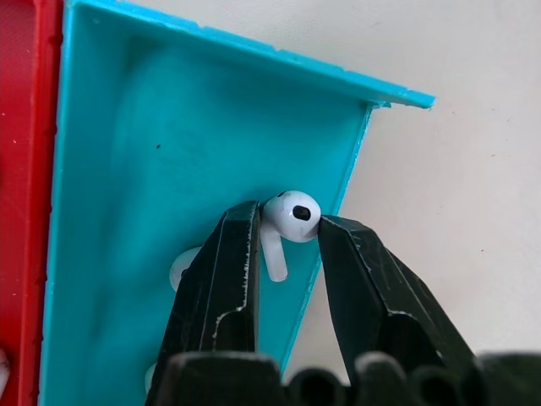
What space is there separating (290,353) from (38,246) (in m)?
0.086

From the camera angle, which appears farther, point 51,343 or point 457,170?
point 457,170

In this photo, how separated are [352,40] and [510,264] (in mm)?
105

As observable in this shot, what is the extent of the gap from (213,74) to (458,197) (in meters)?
0.091

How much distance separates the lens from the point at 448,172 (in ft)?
0.365

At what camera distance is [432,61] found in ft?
0.327

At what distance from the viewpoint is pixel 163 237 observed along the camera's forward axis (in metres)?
0.103

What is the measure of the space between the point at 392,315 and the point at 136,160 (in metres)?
0.076

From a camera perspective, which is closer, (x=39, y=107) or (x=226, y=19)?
(x=39, y=107)

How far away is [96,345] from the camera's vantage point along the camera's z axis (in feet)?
0.349

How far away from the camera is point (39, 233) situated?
0.230 feet

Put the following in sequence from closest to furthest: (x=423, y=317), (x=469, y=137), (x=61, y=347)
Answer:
(x=423, y=317) < (x=61, y=347) < (x=469, y=137)

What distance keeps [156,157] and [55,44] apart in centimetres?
3.9

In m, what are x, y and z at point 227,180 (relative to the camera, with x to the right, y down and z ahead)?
(-0.011, -0.006, 0.100)

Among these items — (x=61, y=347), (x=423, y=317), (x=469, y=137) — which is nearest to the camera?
(x=423, y=317)

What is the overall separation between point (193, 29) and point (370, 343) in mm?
68

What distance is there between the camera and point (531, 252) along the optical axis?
128 mm

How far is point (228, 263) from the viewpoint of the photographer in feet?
0.219

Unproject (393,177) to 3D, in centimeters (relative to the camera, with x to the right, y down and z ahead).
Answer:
(4.2, -0.8, 10.8)

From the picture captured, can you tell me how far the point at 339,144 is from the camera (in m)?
0.101

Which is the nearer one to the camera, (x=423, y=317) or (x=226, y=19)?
(x=423, y=317)

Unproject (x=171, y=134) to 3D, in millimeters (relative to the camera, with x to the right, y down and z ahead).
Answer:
(-27, -19, 94)

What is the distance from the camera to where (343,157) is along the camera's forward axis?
10.2 centimetres
